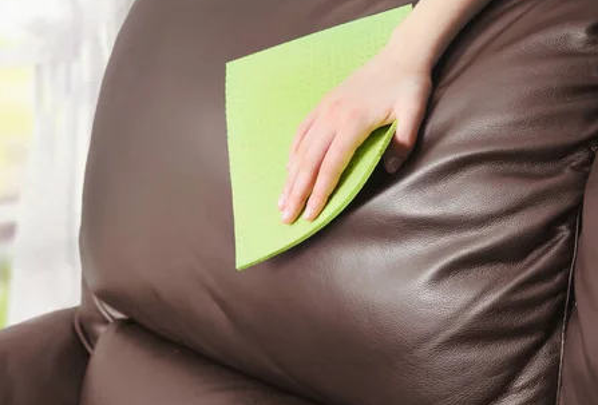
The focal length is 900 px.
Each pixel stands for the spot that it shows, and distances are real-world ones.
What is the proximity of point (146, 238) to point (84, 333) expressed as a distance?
237 mm

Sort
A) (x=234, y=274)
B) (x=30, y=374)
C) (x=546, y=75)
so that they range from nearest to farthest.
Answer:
(x=546, y=75) → (x=234, y=274) → (x=30, y=374)

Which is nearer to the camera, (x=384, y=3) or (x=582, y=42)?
(x=582, y=42)

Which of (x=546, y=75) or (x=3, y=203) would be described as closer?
(x=546, y=75)

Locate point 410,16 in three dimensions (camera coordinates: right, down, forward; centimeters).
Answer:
(11, -18, 85)

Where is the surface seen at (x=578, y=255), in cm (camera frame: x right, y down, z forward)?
(24, 5, 76)

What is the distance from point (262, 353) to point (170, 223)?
180 millimetres

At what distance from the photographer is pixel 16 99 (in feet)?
5.42

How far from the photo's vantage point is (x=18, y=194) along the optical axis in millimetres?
1696

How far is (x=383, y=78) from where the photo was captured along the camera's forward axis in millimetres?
837

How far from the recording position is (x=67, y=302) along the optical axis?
1.68m

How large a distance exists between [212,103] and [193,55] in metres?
0.08

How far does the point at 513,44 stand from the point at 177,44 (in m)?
0.43

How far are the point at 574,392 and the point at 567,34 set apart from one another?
310 millimetres

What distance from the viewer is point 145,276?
103cm

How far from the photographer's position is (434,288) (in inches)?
30.9

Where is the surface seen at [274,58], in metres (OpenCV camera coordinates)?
(-0.03, -0.15, 0.95)

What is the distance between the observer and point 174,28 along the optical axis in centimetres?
109

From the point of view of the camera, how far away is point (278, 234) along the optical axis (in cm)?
86

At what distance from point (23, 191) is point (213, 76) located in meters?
0.72

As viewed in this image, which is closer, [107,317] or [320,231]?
[320,231]

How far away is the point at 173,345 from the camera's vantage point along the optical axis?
1077 millimetres

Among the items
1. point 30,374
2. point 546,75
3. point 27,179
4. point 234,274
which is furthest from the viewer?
point 27,179
